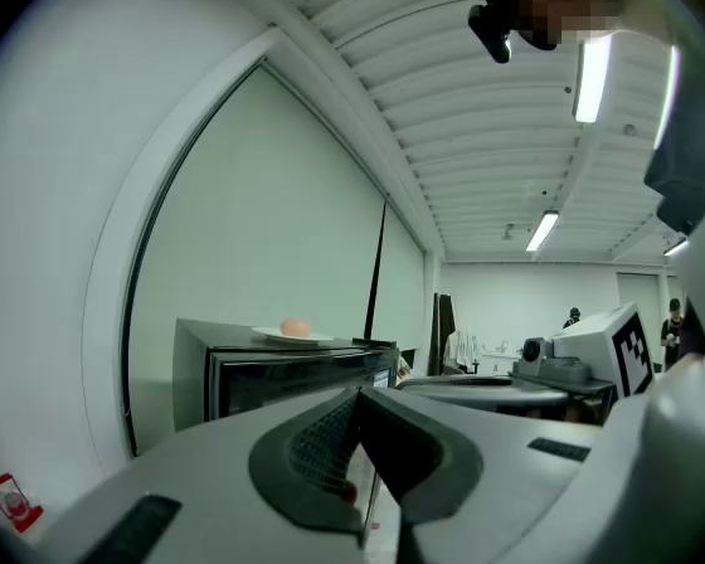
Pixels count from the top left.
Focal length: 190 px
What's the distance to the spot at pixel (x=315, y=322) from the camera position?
124.1 centimetres
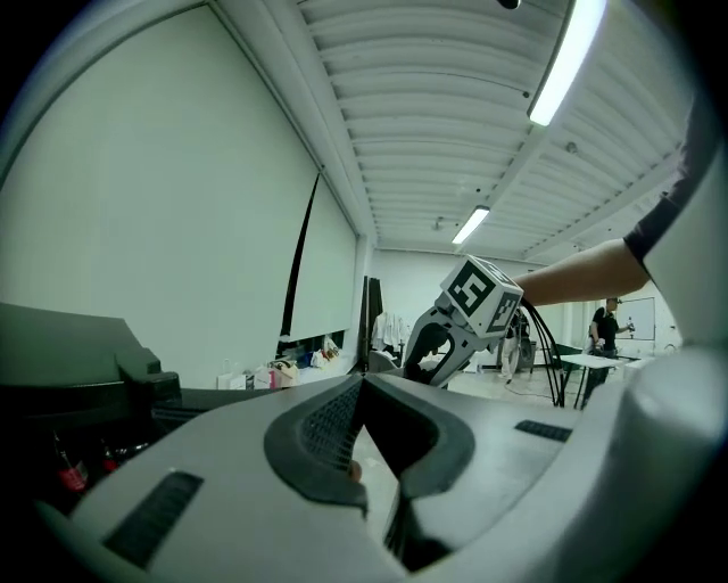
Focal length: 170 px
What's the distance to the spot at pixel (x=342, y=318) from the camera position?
280.9 centimetres
